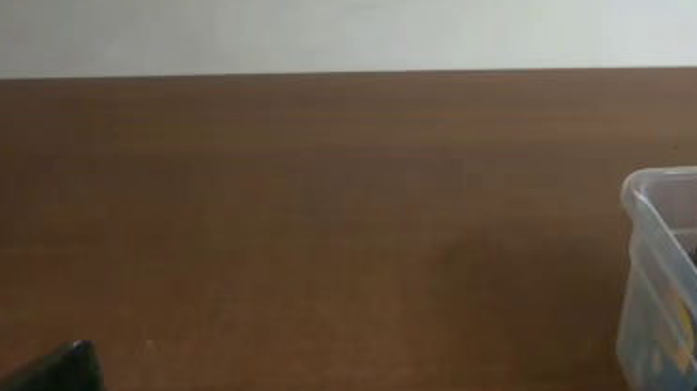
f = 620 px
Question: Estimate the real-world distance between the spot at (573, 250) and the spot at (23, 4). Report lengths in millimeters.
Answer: 546mm

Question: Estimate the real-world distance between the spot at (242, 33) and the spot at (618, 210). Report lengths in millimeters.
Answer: 390mm

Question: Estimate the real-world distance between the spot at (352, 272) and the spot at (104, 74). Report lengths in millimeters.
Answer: 400mm

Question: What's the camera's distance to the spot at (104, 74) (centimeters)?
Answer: 63.7cm

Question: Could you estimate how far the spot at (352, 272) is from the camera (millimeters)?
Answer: 372mm

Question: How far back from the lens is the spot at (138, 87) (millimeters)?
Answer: 611mm

